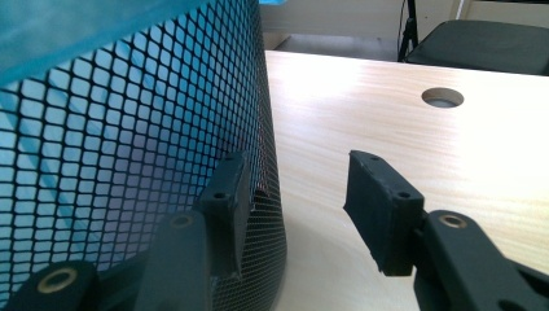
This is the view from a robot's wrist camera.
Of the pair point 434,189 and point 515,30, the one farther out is point 515,30.
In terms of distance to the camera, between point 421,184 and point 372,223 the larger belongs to point 421,184.
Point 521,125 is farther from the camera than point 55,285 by 0.259 meters.
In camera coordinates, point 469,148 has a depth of 0.301 meters.
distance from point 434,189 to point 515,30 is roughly 1.054 meters
